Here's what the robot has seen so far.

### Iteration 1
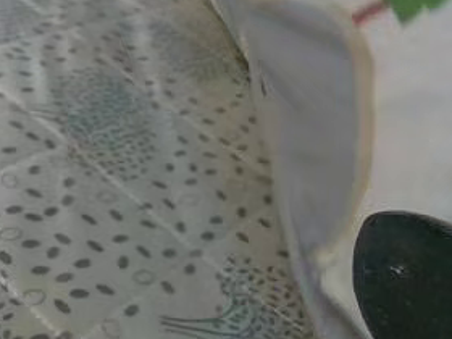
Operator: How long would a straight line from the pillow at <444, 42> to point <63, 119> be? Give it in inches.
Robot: 8.5

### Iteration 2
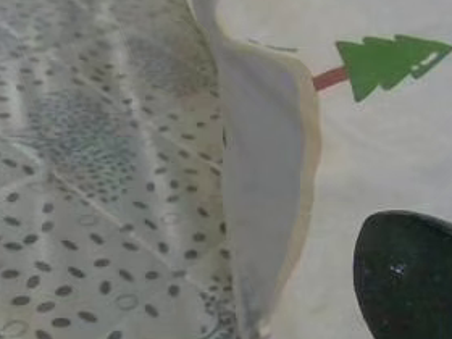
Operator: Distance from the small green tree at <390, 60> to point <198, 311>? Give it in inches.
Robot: 5.9
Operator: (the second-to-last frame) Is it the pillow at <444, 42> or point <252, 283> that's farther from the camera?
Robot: point <252, 283>

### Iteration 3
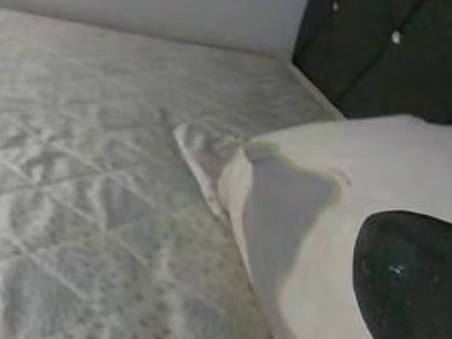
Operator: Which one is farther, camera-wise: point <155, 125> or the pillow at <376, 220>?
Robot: point <155, 125>
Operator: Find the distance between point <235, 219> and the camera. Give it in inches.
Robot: 25.9
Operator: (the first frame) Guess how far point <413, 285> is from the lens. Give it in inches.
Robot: 3.6

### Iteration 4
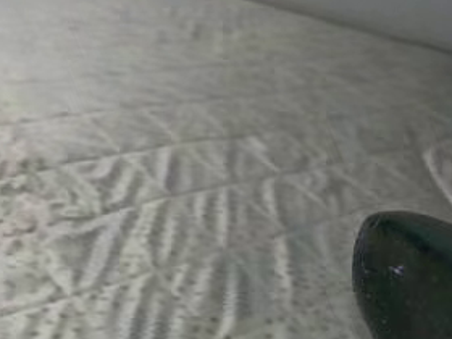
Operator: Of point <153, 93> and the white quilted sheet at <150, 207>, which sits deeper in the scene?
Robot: point <153, 93>
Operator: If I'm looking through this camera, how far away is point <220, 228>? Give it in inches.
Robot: 29.7
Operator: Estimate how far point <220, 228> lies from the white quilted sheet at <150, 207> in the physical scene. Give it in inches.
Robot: 3.2
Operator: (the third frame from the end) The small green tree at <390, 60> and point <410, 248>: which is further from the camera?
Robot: small green tree at <390, 60>
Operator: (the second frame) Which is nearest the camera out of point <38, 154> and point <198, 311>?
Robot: point <198, 311>
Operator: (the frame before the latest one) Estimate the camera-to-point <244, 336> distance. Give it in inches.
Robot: 22.1
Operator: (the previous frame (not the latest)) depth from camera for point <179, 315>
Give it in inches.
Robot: 22.1
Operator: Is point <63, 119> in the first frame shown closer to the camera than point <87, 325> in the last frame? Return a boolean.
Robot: true
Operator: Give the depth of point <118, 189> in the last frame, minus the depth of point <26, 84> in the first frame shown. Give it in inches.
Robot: 13.6
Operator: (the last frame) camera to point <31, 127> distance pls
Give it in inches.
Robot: 32.0
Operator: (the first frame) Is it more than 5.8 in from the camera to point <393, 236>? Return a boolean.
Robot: false
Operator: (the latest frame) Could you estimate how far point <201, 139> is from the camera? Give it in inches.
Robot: 36.1
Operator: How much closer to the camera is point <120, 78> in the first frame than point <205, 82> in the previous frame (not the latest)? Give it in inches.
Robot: 30.0
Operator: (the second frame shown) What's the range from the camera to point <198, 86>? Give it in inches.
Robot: 20.2
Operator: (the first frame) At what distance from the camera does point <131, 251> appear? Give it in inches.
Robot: 13.0
